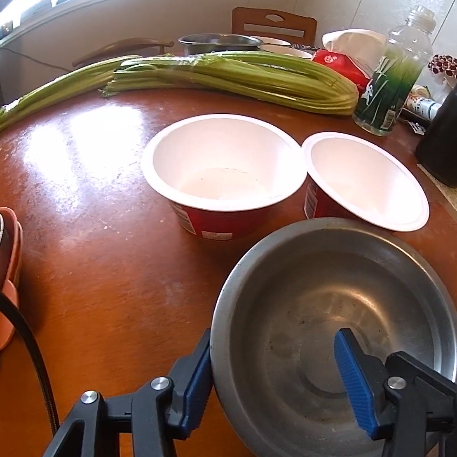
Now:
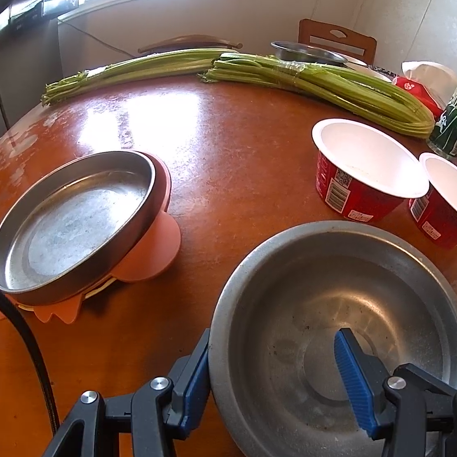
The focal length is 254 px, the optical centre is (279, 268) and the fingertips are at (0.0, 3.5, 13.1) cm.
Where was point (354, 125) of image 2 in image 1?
[231, 117]
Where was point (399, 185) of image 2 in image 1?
[276, 181]
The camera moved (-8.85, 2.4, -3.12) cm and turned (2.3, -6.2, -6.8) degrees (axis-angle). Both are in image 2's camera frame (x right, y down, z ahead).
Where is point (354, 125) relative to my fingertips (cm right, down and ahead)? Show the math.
Same point in image 1: (231, 117)
Lens distortion: too large to triangulate
Estimated depth ~ 20.8 cm
Right of the camera ~ 7.2 cm
Down from the camera ~ -13.8 cm
From the fingertips = (right, down, depth) - fingertips = (7.2, -13.8, 20.8) - (0.0, 3.5, 13.1) = (7.2, -17.3, 7.7) cm
Is that point where the fingertips would close? no
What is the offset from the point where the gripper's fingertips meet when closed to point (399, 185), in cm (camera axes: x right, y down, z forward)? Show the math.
Same point in image 1: (276, 181)
Lens distortion: too large to triangulate
Estimated depth ~ 21.2 cm
Right of the camera ~ 11.4 cm
Down from the camera ~ -7.9 cm
From the fingertips = (right, down, depth) - fingertips = (11.4, -7.9, 21.2) - (0.0, 3.5, 13.1) = (11.4, -11.4, 8.1) cm
Is that point where the fingertips would close? no
